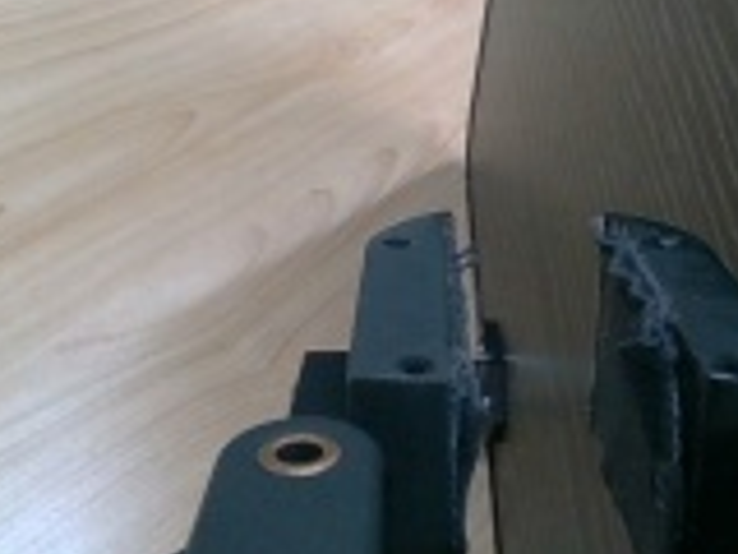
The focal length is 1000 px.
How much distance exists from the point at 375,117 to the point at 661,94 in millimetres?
292

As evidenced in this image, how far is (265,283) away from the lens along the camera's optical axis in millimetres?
377

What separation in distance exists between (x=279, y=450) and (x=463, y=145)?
1.361 ft

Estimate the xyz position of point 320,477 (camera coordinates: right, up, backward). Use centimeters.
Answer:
(-0.3, -1.4, -7.2)

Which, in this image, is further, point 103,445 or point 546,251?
point 103,445

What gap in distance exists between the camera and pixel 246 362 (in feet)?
1.15

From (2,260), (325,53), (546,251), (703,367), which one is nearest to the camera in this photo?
(703,367)

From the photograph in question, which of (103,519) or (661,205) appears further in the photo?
(103,519)

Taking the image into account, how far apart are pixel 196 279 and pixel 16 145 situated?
0.278 feet

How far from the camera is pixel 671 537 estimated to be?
0.08 metres

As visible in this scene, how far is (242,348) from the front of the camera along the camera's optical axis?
35.4 cm

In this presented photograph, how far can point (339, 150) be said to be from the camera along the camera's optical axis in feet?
1.46

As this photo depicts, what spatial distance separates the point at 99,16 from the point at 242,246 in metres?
0.14

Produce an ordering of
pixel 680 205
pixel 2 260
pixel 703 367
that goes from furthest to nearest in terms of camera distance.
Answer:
pixel 2 260 > pixel 680 205 > pixel 703 367

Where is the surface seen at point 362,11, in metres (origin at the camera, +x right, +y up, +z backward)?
(-0.003, 0.139, -0.526)

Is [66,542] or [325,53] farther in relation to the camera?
[325,53]

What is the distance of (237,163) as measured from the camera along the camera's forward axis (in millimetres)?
414

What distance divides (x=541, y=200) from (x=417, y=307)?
0.20m

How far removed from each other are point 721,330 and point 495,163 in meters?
0.29

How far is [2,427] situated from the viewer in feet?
0.99

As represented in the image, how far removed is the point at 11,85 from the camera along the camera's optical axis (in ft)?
1.30

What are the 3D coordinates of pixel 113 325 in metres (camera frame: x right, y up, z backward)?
(-0.085, -0.016, -0.341)

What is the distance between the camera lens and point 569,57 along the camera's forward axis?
10.29 inches
